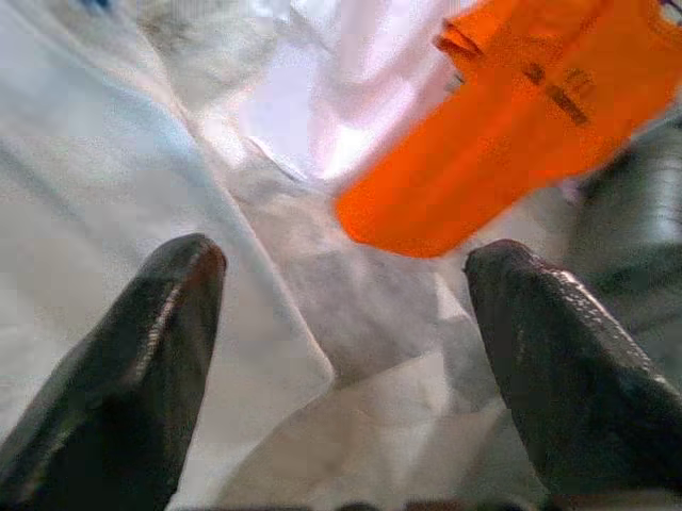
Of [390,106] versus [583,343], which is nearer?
[583,343]

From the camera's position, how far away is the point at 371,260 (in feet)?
3.55

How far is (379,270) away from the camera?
1076 millimetres

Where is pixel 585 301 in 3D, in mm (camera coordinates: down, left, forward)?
(8, -39, 68)

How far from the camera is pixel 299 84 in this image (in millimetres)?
865

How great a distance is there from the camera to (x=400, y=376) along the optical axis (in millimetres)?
957

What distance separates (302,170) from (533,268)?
962mm

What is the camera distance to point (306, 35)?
2.492ft

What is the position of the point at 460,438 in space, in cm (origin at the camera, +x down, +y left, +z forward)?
(41.6, -26.9, 95.3)

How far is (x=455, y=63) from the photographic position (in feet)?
2.20

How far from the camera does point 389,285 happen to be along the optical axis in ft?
3.50

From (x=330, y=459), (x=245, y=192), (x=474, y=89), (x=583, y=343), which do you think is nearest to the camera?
(x=583, y=343)

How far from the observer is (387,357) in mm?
965

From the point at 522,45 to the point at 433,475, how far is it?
81.2 centimetres

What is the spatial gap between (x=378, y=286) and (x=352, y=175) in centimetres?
27.6

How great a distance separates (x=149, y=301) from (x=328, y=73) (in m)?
0.83

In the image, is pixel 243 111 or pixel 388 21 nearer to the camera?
pixel 388 21

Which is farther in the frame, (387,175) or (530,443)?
(387,175)

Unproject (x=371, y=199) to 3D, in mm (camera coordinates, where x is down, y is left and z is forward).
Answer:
(-106, -65, 898)

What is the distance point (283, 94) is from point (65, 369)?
0.91 m

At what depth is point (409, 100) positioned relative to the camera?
869 mm

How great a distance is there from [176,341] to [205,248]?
1.04 inches

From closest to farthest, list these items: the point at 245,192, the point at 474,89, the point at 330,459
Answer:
the point at 474,89, the point at 330,459, the point at 245,192
